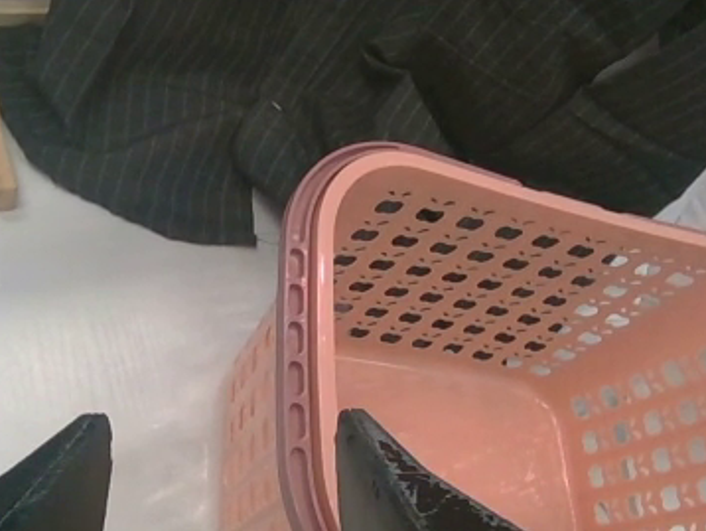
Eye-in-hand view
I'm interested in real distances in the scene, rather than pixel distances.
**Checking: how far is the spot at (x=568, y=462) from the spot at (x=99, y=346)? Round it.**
31 cm.

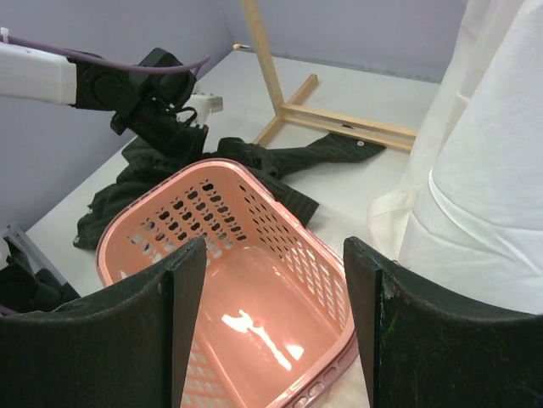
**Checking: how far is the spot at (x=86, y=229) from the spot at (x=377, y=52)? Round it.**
71 cm.

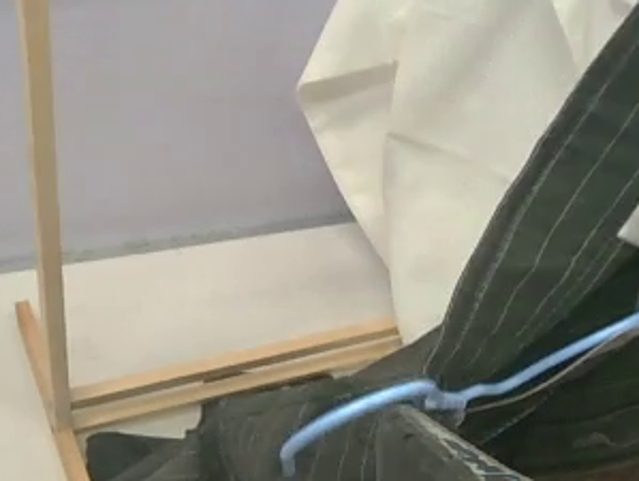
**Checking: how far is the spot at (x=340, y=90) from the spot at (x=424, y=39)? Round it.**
11 cm.

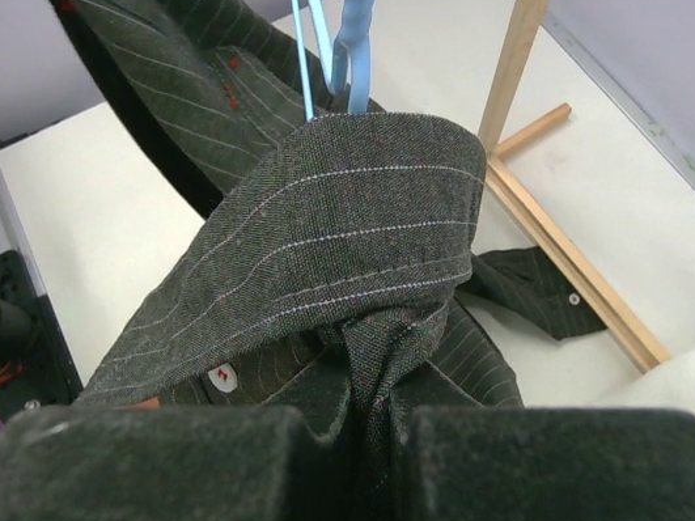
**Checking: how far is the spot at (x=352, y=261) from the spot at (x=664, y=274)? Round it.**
57 cm.

